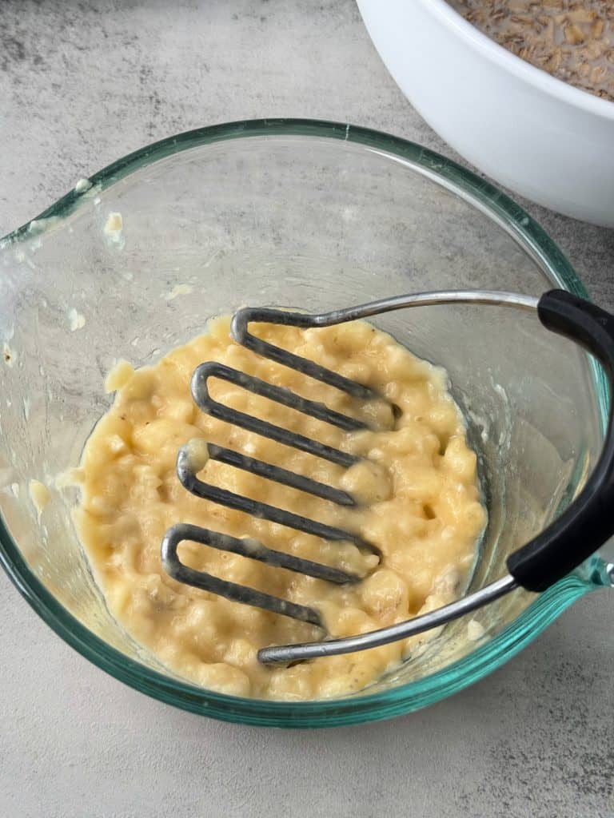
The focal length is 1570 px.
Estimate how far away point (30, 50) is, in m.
0.624
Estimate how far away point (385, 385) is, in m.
0.541
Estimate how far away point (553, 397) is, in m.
0.511
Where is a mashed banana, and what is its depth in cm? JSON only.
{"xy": [387, 517], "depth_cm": 50.9}
